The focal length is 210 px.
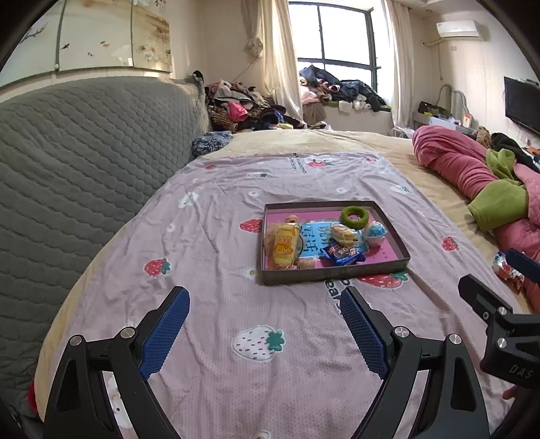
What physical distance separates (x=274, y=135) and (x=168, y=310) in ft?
4.987

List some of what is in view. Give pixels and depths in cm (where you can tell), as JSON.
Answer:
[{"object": "green ring", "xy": [354, 214]}, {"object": "small sandwich-cracker pack", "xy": [343, 232], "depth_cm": 39.5}, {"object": "yellow snack packet", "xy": [284, 246], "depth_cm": 38.8}, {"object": "strawberry-print sheet", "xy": [209, 216], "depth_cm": 56.5}, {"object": "blue-and-white ball", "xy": [375, 232], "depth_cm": 39.0}, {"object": "blue wrapped biscuit", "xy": [345, 254], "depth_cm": 38.2}]

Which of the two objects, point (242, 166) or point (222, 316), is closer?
point (222, 316)

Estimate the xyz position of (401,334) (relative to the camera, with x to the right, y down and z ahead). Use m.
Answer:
(0.057, 0.044, 0.067)

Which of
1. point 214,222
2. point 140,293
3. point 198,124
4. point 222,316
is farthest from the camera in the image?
point 198,124

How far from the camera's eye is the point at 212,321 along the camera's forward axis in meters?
0.310

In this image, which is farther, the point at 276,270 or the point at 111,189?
the point at 111,189

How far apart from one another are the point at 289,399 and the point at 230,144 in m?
1.400

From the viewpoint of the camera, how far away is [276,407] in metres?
0.193

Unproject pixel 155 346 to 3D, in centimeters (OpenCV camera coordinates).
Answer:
(-4.8, 5.0, 7.1)

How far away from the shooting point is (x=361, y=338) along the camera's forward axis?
83mm

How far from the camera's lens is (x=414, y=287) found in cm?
32.1

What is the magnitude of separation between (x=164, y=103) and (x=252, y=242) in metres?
1.014

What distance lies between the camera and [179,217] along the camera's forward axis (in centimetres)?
56.9

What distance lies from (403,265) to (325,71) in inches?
129.77

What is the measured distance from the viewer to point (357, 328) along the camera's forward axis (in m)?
0.089

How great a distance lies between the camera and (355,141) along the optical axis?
1.220 metres

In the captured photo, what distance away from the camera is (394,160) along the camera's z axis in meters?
0.907
